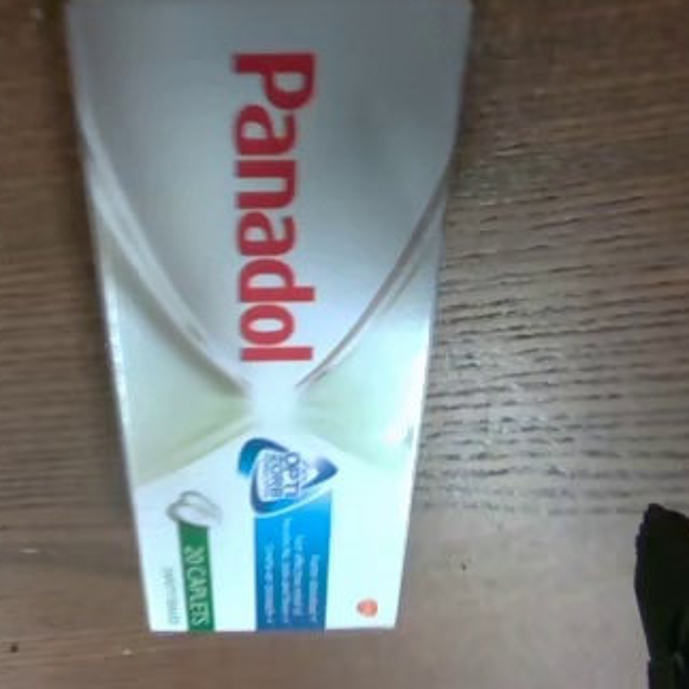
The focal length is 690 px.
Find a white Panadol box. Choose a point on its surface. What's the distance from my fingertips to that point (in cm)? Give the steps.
Where the fingertips would meet: pixel (267, 559), depth ≈ 9.5 cm
White Panadol box: pixel (267, 94), depth ≈ 9.1 cm
Forward = object depth - fingertip depth = 9.1 - 9.5 = -0.4 cm
Right of the fingertips ≈ 0.0 cm
Down from the fingertips ≈ -6.3 cm
Straight-line distance = sqrt(forward^2 + right^2 + down^2) = sqrt((-0.4)^2 + 0.0^2 + (-6.3)^2) = 6.3 cm
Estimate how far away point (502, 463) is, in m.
0.152
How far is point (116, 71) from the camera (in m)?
0.090
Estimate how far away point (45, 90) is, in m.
0.113
